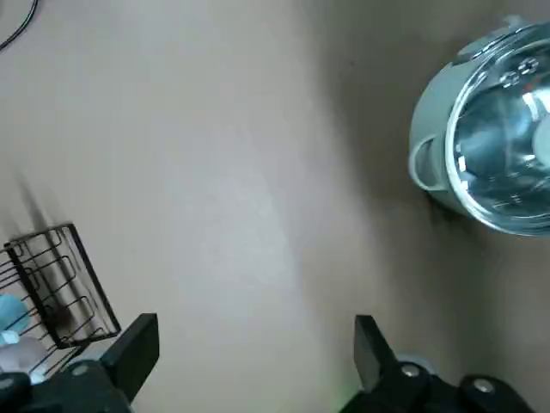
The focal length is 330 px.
Gripper frame: the pot at <430, 137>'s up/down offset from the tool axis?
Answer:
10.9 cm up
Which way is the pot at <430, 137> from the gripper, left or right?
Answer:
right
If the hand keeps moving straight where it points, how far until the fingertips are level with the pot at <430, 137>?
Answer:
approximately 27.4 cm
